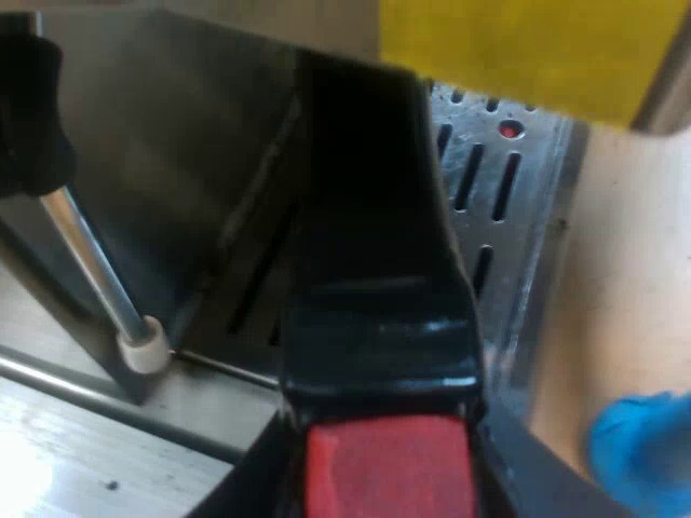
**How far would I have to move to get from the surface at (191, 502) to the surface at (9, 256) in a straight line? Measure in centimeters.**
10.0 cm

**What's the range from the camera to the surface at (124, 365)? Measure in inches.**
8.2 in

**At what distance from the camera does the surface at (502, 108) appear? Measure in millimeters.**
293 mm

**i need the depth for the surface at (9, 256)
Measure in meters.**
0.157 m

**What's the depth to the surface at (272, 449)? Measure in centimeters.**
8.4 cm

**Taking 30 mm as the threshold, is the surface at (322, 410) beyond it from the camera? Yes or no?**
yes

